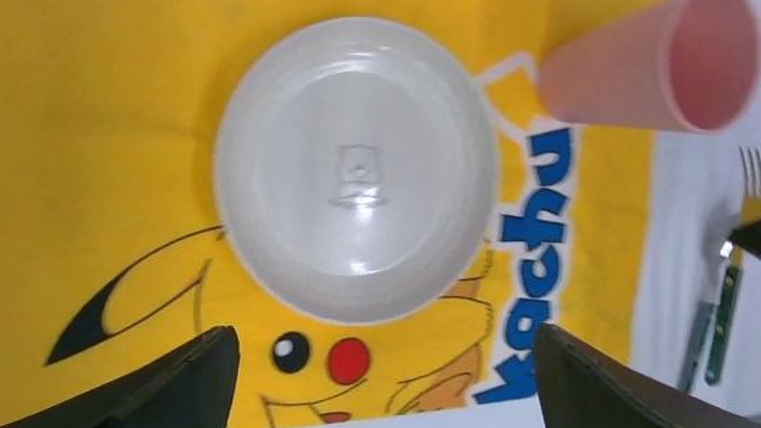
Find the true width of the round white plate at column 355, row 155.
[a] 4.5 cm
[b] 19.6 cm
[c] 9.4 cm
b
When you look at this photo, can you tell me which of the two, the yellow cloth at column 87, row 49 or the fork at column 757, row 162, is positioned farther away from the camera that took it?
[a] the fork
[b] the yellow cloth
a
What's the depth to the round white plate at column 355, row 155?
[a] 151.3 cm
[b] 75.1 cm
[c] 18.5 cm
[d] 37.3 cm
d
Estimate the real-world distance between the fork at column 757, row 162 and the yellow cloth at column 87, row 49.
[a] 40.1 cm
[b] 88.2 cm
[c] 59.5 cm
c
